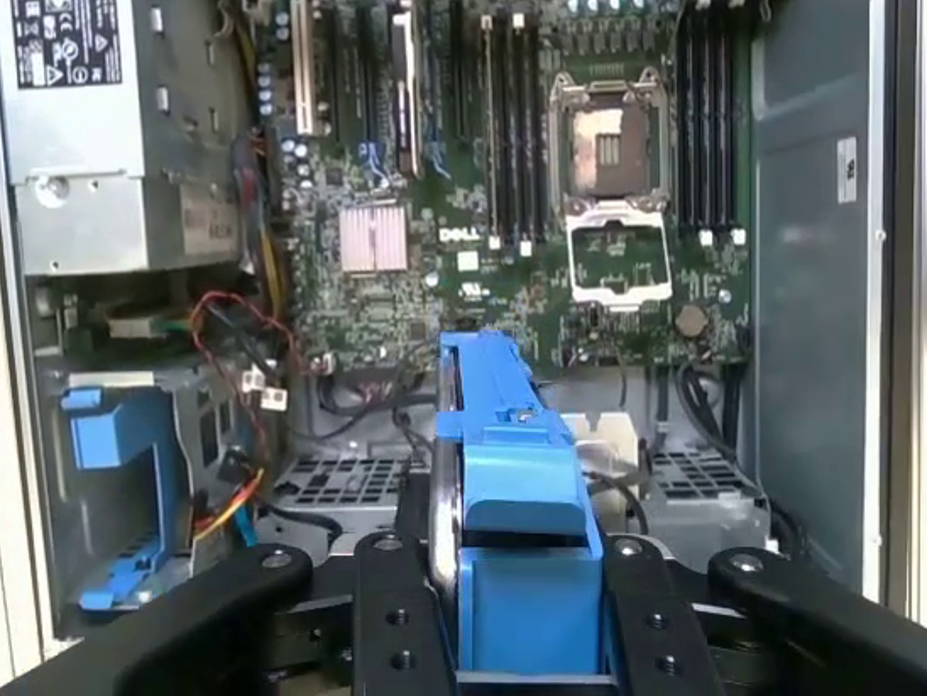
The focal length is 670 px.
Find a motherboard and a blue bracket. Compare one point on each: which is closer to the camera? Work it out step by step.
Motherboard: at (506, 110), depth ≈ 43.8 cm
Blue bracket: at (532, 620), depth ≈ 10.0 cm
Comparison: 10.0 < 43.8
Closer to the camera: blue bracket
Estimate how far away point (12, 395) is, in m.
0.326
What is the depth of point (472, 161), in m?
0.443
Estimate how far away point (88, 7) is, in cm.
30.4
